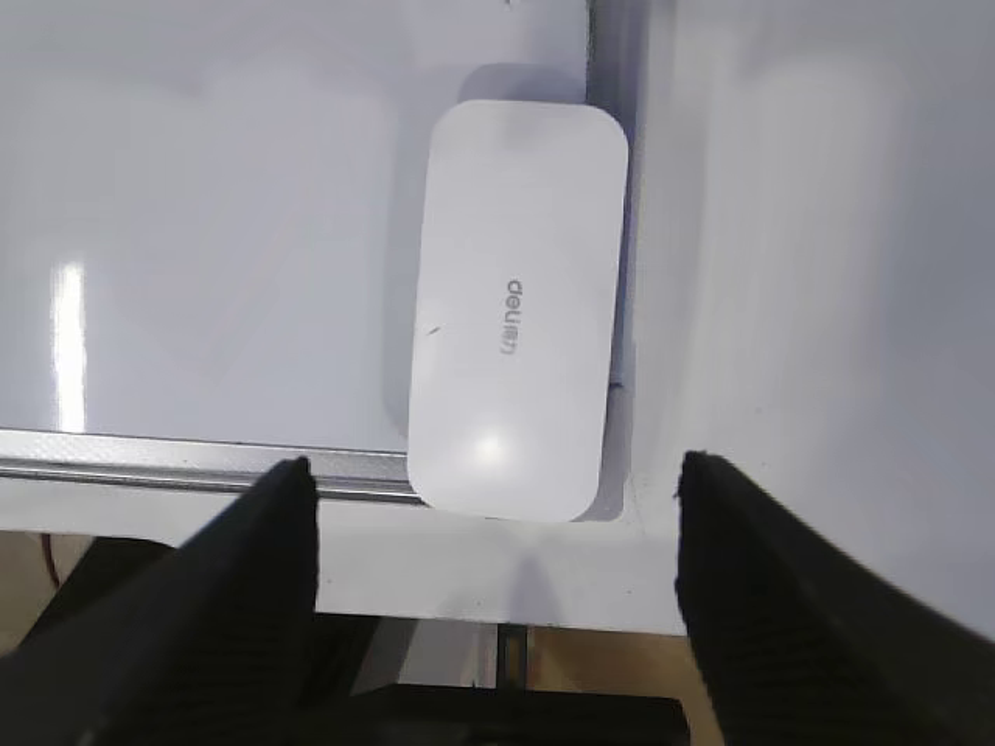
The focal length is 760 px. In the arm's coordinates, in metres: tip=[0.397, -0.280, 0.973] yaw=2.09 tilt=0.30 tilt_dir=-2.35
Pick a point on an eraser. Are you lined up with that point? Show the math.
Eraser: at (513, 294)
Where the gripper would land: (517, 375)
Gap right in the picture ≈ -0.001 m
Gap up in the picture ≈ 0.025 m
Picture right, in the arm's axes = (cos(yaw), sin(yaw)) = (cos(2.09), sin(2.09)) = (-0.496, 0.868)
Picture up, in the arm's axes = (-sin(yaw), cos(yaw)) = (-0.868, -0.496)
Move = gap right × picture right + gap up × picture up = -0.001 × (-0.496, 0.868) + 0.025 × (-0.868, -0.496) = (-0.021, -0.013) m
New position = tip + move = (0.397, -0.280) + (-0.021, -0.013) = (0.376, -0.293) m
Length of the move = √((-0.021)² + (-0.013)²) = 0.025 m
Lined up (within 0.02 m)? 0.025 ≥ 0.02, so no
